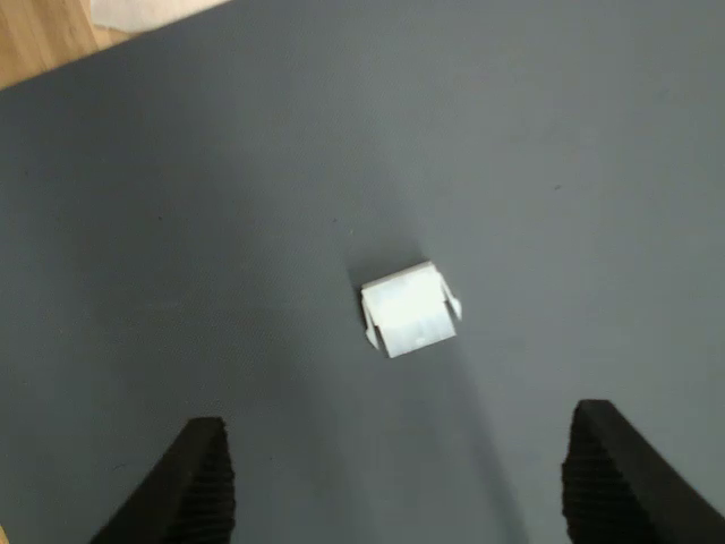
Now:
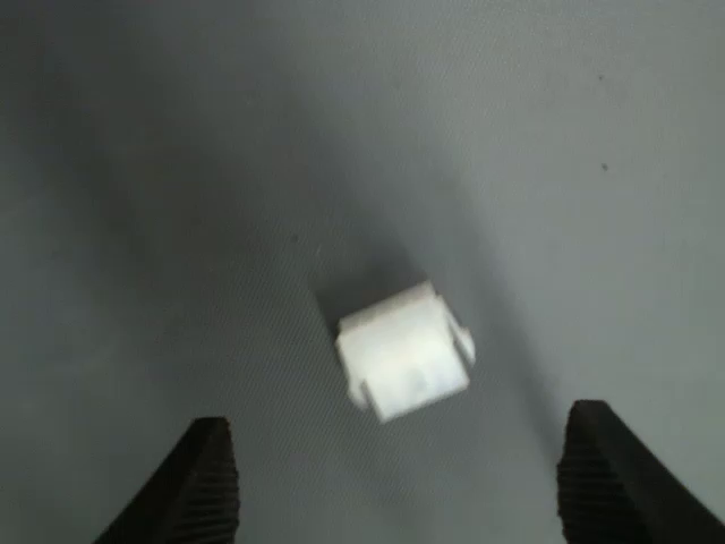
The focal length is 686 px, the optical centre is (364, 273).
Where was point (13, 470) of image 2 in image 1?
[99, 393]
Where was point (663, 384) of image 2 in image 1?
[585, 365]
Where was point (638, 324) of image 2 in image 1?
[567, 318]
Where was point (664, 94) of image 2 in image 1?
[586, 157]
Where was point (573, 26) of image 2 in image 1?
[526, 107]
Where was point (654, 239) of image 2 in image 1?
[579, 256]
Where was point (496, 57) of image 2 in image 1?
[475, 123]
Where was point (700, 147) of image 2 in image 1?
[611, 194]
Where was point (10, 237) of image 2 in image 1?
[129, 216]
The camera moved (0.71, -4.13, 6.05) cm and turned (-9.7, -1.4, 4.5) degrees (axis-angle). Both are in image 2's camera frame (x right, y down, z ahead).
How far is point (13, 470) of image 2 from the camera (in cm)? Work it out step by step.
Same point in image 1: (99, 393)
Lens distortion: small
Corrected for the turn = (99, 393) rotated by (9.7, 1.4, -4.5) degrees = (128, 294)
Parallax in y = 294 − 470 = -176 px
Pixels from centre = 294 − 273 = 21 px
Depth = (focal length × move down − pixels from centre × move ahead) ÷ parallax = (686 × (-4.13) − 21 × 6.05) ÷ (-176) = (-2833.18 − 127.05) ÷ (-176) = -2960.23 ÷ (-176) = 16.8 cm
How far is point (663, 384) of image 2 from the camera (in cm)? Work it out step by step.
Same point in image 1: (585, 365)
Lens distortion: small
Corrected for the turn = (585, 365) rotated by (9.7, 1.4, -4.5) degrees = (604, 230)
Parallax in y = 230 − 384 = -154 px
Pixels from centre = 230 − 273 = -43 px
Depth = (focal length × move down − pixels from centre × move ahead) ÷ parallax = (686 × (-4.13) − (-43) × 6.05) ÷ (-154) = (-2833.18 − (-260.15)) ÷ (-154) = -2573.03 ÷ (-154) = 16.7 cm
